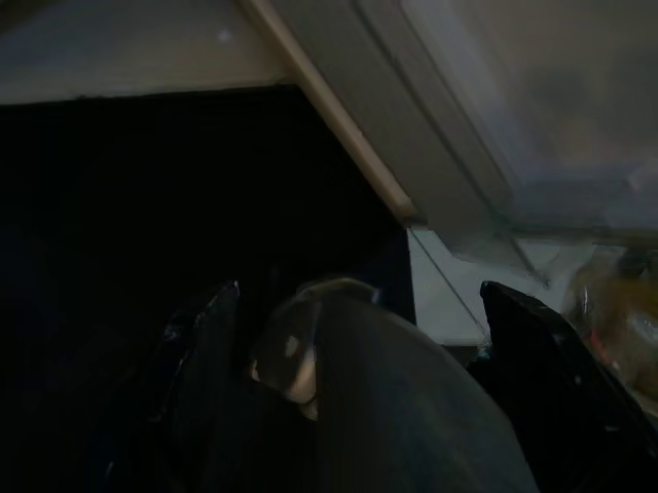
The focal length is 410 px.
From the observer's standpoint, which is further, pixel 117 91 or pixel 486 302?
pixel 117 91

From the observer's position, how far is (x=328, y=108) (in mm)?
596

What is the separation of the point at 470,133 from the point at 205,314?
347 millimetres

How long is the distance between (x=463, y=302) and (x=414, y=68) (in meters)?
0.548

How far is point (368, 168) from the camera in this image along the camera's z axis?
627mm

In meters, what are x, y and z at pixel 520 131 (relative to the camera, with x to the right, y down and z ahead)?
(0.167, -0.101, 0.357)

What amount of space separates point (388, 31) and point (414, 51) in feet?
0.098

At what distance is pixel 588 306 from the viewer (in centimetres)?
85.4

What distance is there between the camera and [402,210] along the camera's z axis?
2.109 ft

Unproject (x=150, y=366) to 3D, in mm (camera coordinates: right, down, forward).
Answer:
(-32, 21, 72)

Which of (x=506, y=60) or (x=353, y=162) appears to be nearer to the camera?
(x=506, y=60)

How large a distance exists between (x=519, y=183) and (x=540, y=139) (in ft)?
0.141

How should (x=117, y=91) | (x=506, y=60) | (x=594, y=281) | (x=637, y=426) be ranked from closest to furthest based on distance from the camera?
(x=637, y=426) → (x=506, y=60) → (x=117, y=91) → (x=594, y=281)

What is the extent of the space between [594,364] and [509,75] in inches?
12.92

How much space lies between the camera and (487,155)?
0.377m

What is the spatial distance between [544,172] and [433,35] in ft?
0.497

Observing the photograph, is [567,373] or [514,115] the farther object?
[514,115]

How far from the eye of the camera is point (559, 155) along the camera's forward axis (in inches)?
13.58

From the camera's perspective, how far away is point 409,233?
2.427 feet

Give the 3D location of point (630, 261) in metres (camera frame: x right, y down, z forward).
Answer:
(0.618, 0.027, 0.837)

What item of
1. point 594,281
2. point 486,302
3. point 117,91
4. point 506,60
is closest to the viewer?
point 486,302

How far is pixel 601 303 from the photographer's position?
0.843 metres

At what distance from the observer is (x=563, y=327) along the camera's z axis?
81mm
